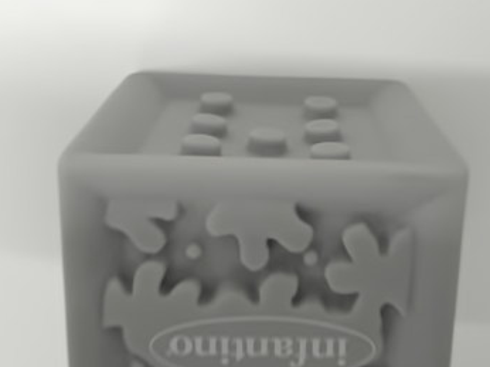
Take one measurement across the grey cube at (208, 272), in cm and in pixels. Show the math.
Physical span ≈ 5.4 cm
Opposite edges: (64, 272), (456, 272)
Apparent span = 456 - 64 = 392 px
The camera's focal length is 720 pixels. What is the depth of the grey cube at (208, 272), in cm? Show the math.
Depth = focal length × physical span / apparent span = 720 × 5.4 / 392 = 9.9 cm
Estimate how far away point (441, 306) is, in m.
0.101
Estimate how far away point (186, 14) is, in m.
0.141
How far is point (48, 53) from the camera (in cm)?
14.3
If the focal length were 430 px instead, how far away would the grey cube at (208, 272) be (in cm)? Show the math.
Depth = focal length × physical span / apparent span = 430 × 5.4 / 392 = 5.9 cm
